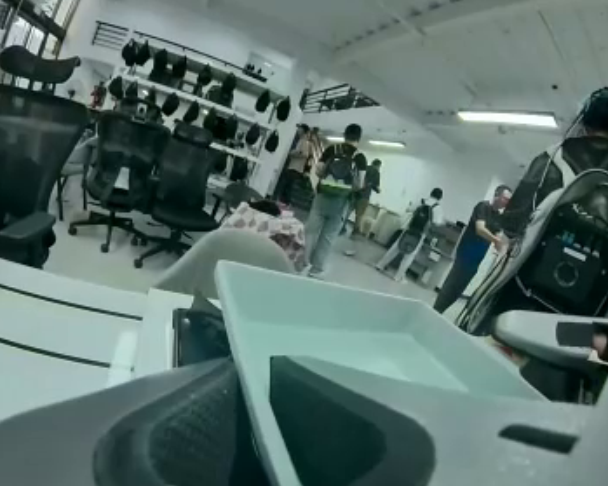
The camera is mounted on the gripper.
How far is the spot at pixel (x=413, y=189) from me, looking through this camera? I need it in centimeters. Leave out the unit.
516
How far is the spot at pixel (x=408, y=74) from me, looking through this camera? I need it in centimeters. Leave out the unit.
313
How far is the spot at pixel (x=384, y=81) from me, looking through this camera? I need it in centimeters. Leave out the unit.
361
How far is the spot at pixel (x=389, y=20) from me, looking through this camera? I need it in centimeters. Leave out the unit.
215
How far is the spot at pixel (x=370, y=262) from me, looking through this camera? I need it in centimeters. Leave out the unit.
448
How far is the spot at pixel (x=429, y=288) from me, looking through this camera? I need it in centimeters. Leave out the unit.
455
